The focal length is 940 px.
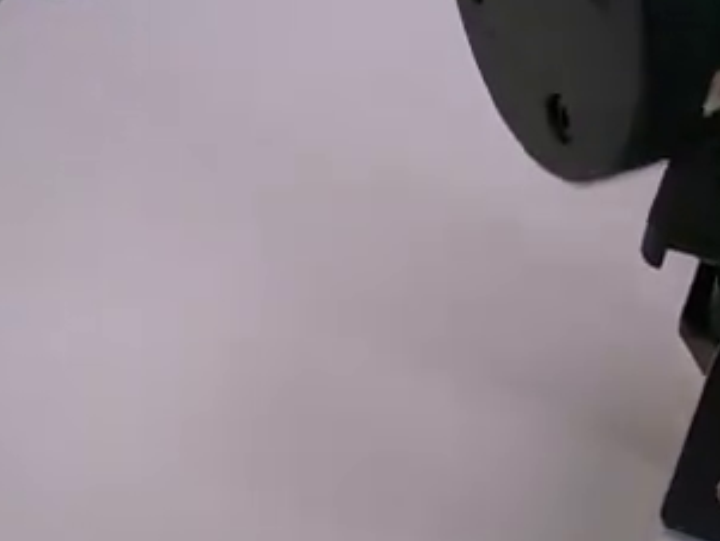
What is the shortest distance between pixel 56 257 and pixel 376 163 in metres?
0.131

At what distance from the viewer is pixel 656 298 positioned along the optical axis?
336 millimetres

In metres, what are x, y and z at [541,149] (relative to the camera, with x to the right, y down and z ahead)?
(0.025, -0.017, 0.134)

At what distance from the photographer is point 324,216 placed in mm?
367

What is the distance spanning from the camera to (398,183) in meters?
0.373

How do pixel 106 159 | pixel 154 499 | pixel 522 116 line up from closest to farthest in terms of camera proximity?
pixel 522 116 < pixel 154 499 < pixel 106 159

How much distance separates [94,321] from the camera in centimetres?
35.0

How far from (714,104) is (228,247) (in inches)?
10.65

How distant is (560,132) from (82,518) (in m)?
0.239

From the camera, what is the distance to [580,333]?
331mm

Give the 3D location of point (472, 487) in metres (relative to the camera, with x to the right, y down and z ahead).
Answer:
(0.037, 0.071, 0.303)

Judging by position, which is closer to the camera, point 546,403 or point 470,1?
point 470,1

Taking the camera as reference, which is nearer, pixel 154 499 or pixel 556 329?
pixel 154 499

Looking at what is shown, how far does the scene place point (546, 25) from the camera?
12.2 centimetres

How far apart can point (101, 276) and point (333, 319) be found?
3.66 inches

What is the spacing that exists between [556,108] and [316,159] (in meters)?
0.259

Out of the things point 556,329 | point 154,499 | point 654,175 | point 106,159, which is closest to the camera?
point 154,499

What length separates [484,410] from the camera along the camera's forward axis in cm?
31.7

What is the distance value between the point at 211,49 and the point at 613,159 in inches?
13.05

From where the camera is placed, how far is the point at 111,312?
1.152ft

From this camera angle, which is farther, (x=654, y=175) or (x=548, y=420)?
(x=654, y=175)

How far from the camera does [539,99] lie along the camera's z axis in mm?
130

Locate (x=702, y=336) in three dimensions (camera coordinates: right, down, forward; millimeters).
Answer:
(78, 15, 213)
